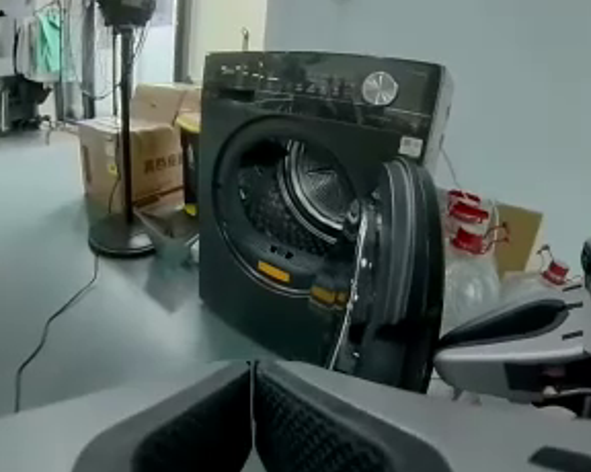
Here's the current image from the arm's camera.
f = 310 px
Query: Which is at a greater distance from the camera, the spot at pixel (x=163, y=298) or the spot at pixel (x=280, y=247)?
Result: the spot at pixel (x=163, y=298)
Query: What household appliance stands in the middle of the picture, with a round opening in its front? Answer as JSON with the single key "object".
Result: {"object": "front-loading washing machine or dryer"}
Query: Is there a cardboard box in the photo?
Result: Yes, there is a cardboard box in the photo.
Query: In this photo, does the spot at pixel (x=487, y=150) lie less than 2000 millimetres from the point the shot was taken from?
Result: yes
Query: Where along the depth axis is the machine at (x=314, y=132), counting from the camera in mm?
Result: ~658 millimetres
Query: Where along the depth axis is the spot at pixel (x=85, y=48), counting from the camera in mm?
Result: ~2613 millimetres
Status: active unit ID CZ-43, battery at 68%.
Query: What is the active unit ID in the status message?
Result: The active unit ID is CZ-43.
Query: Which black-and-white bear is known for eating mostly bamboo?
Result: The giant panda is known for eating mostly bamboo.
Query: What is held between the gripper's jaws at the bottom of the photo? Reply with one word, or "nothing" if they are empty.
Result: Nothing
